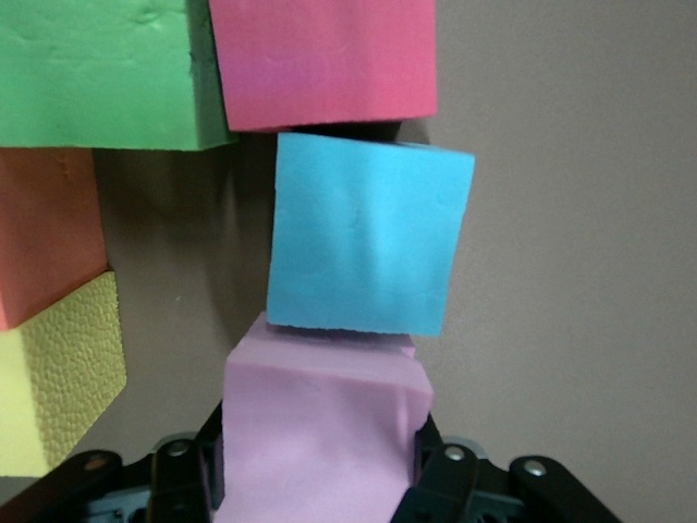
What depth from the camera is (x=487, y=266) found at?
199 mm

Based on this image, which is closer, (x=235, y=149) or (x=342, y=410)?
(x=342, y=410)

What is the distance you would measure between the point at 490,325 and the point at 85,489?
0.174 meters

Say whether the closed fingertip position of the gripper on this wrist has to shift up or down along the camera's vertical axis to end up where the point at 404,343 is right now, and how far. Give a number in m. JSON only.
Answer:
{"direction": "up", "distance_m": 0.034}

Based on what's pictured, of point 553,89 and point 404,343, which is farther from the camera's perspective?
point 553,89

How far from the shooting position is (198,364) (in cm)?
20.8

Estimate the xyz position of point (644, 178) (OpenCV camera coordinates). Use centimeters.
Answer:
(13.2, -4.0, 18.9)

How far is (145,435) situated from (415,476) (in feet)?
0.527

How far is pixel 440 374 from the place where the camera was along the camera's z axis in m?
0.216

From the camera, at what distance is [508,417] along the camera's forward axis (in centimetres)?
22.7

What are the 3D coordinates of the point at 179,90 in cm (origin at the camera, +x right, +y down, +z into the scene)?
(-4.7, -4.8, 11.5)

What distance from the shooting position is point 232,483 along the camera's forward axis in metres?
0.126

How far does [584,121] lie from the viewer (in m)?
0.180

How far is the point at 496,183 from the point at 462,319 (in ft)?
0.219

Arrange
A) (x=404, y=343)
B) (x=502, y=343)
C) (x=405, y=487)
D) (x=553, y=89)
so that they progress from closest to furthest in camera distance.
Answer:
(x=405, y=487)
(x=404, y=343)
(x=553, y=89)
(x=502, y=343)

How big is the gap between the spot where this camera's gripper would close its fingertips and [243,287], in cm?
7.4

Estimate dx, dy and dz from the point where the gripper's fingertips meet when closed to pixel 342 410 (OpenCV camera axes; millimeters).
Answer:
(8, -20, -41)

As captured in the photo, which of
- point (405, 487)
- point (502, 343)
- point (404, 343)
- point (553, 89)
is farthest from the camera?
point (502, 343)

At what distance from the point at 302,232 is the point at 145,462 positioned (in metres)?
0.079

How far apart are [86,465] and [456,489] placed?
0.295 ft

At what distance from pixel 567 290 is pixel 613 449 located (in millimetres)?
107

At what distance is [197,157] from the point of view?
0.584ft

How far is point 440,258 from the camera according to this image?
0.443ft

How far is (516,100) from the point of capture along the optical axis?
0.579 ft

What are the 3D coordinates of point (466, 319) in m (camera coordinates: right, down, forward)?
(0.056, 0.026, 0.207)

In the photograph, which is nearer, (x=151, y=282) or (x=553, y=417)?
(x=151, y=282)

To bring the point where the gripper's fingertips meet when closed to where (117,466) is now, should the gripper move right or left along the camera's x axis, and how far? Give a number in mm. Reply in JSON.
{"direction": "left", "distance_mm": 49}
